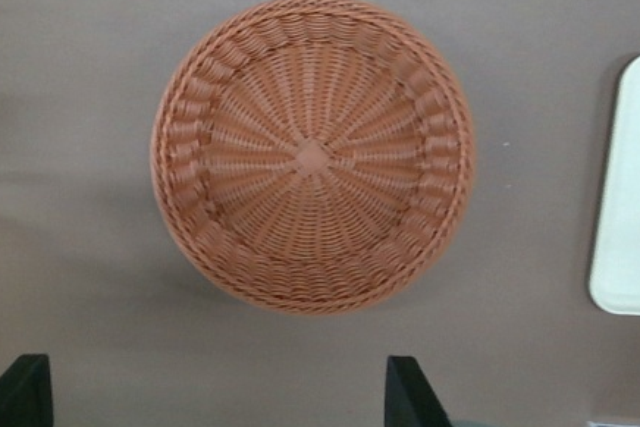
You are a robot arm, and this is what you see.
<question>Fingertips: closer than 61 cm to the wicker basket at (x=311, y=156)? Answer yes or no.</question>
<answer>Yes</answer>
